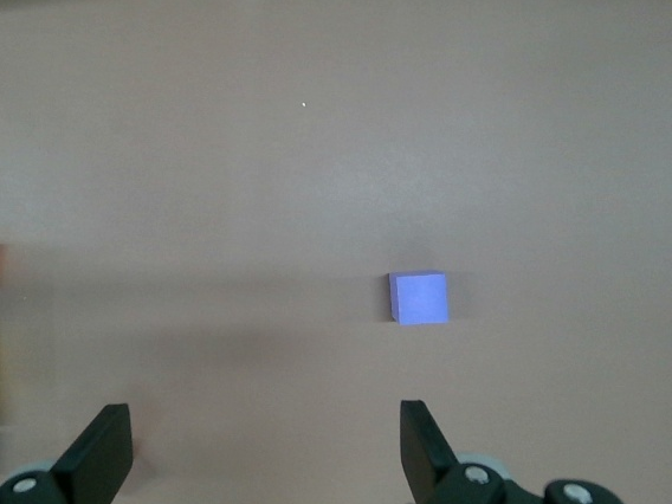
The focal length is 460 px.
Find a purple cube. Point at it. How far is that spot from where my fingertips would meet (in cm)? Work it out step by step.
Where the fingertips would meet: at (266, 409), depth ≈ 16.4 cm
Purple cube: at (418, 291), depth ≈ 55.6 cm
Ahead = object depth - fingertip depth = 55.6 - 16.4 = 39.2 cm
Right of the fingertips ≈ 15.9 cm
Down from the fingertips ≈ -0.1 cm
Distance = √(ahead² + right² + down²) = √(39.2² + 15.9² + (-0.1)²) = 42.3 cm
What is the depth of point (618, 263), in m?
0.60
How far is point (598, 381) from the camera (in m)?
0.61
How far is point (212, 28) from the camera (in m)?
0.61
